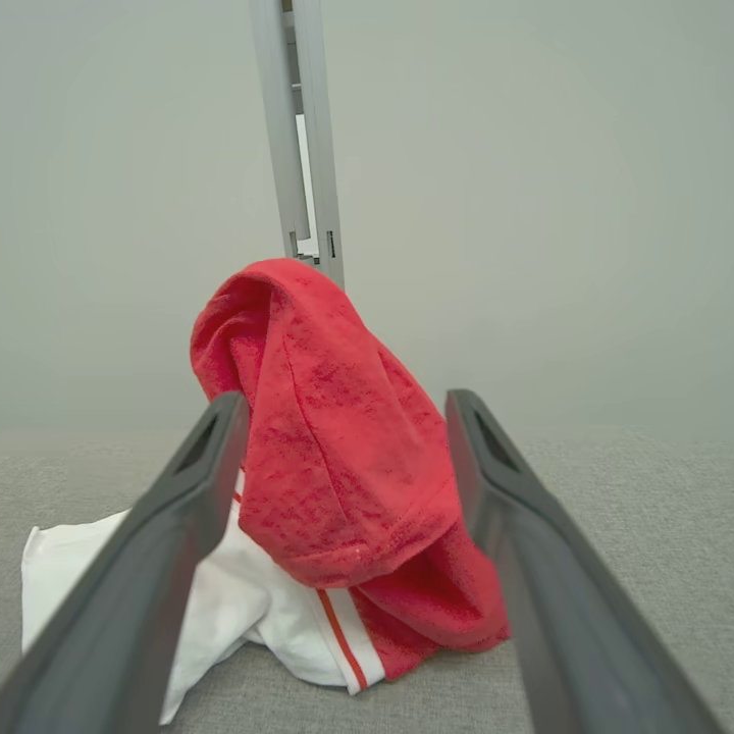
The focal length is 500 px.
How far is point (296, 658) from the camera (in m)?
0.23
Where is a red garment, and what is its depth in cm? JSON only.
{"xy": [353, 518], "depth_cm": 19.8}
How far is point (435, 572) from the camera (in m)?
0.21
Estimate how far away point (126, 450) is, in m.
0.46
